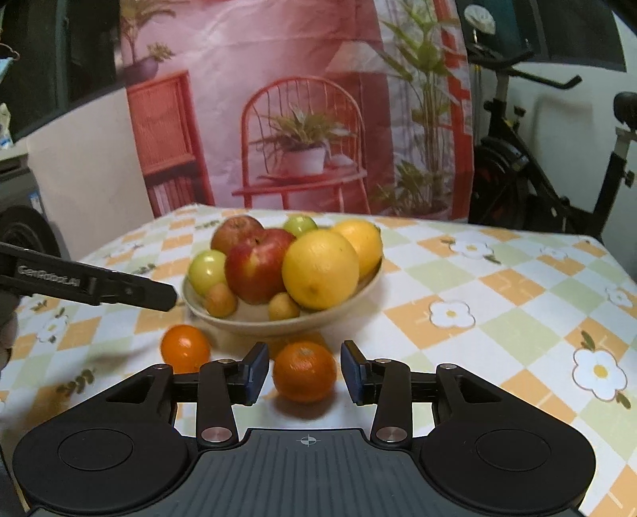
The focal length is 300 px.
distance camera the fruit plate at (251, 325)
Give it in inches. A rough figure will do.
8

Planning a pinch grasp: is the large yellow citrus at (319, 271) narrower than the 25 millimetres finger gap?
no

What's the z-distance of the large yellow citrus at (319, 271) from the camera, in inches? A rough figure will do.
8

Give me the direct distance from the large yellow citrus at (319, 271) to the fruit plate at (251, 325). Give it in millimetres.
61

